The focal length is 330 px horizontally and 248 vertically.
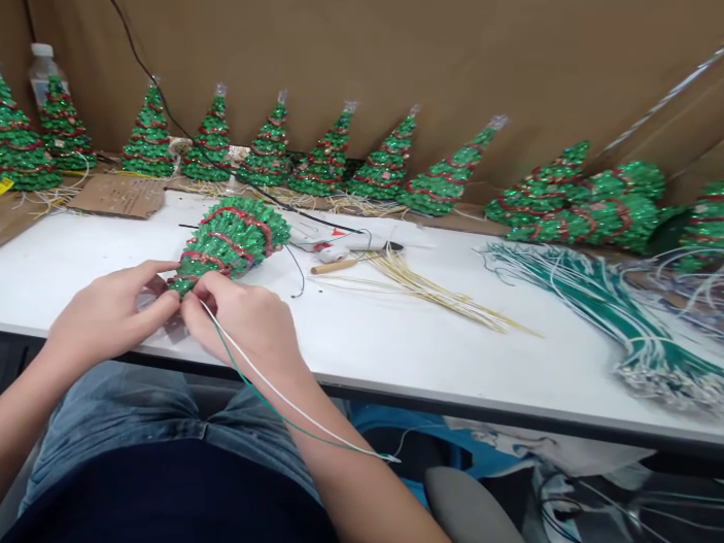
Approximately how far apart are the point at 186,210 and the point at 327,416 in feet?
1.32

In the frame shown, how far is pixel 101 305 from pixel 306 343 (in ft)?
0.59

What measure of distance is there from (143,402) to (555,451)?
0.56m

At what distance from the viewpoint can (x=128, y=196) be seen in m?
0.40

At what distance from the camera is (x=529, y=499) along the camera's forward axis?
3.248ft

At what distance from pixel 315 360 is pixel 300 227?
0.821 ft

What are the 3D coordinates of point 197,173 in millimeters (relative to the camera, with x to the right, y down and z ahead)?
(-280, -243, 549)

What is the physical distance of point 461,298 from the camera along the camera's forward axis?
1.433ft

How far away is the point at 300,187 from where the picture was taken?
629mm

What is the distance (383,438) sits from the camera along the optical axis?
93.8cm

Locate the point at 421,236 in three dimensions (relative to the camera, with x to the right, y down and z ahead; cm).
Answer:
(7.6, -6.9, 58.0)

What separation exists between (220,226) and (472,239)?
0.42 metres

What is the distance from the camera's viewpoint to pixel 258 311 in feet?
0.73

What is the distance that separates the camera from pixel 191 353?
0.752ft

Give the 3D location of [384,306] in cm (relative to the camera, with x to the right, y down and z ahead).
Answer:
(2.0, 4.8, 38.5)

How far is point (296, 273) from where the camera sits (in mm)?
387

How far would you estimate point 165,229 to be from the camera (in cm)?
37.7
